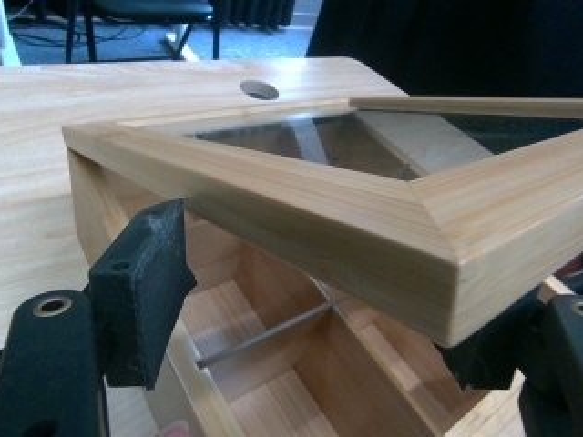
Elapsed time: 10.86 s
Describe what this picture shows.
A black two-fingered gripper is beside a light wooden box with divided compartments and a raised, glass-paned lid, resting on a wooden table.
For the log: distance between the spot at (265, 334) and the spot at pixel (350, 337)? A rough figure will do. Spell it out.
four centimetres
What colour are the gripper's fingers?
Black
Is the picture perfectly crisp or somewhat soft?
Somewhat soft
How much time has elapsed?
10.86 s
